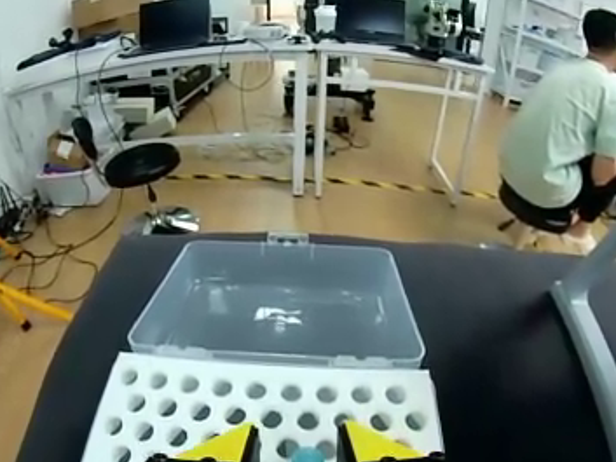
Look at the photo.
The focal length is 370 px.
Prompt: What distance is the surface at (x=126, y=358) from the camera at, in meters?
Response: 0.134

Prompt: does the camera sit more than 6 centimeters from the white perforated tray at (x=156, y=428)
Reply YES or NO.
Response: YES.

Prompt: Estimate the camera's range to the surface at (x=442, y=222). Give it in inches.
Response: 67.1

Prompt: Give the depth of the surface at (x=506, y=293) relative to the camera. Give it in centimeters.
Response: 26.3

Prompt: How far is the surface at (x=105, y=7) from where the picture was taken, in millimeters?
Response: 2026

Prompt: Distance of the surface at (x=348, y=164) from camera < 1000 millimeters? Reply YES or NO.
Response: NO.

